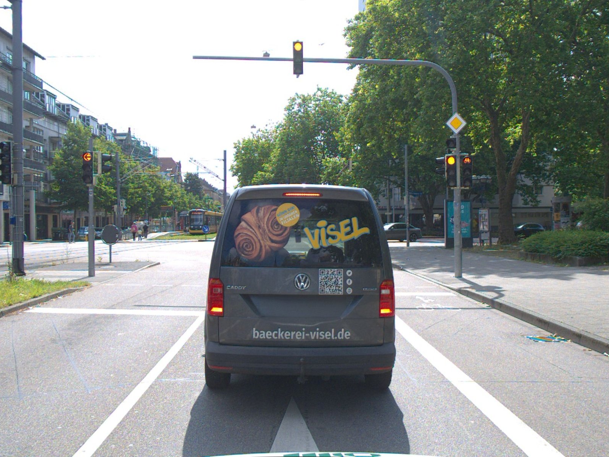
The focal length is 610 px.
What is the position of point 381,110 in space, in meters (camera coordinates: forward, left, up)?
(36.43, -4.60, 6.69)

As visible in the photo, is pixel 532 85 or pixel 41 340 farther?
pixel 532 85

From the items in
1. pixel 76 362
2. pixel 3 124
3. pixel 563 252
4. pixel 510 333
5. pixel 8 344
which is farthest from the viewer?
pixel 3 124

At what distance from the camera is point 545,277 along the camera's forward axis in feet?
50.2

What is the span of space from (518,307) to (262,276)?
6854mm

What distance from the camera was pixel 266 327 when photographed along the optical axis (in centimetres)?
501

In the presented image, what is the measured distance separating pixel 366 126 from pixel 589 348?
29248 mm

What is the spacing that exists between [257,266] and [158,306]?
21.4 feet

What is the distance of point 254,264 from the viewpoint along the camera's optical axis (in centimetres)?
514

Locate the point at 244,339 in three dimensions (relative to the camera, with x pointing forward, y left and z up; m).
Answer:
(5.02, 0.49, -0.86)

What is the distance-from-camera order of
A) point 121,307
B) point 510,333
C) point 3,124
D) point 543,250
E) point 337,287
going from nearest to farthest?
point 337,287, point 510,333, point 121,307, point 543,250, point 3,124

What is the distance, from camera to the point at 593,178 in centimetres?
7447

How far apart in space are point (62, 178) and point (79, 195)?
347 centimetres

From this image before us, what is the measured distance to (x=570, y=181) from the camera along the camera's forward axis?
235 feet

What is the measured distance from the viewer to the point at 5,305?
9769 millimetres

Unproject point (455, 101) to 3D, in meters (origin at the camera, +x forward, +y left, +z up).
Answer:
(34.45, -8.48, 6.78)

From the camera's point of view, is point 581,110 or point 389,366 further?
point 581,110

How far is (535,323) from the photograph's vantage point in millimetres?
9753

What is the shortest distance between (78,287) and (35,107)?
188ft

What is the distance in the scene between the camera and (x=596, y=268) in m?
17.1

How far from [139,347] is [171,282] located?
7883 mm

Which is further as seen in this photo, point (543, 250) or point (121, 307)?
point (543, 250)

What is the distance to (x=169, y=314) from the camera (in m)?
10.1
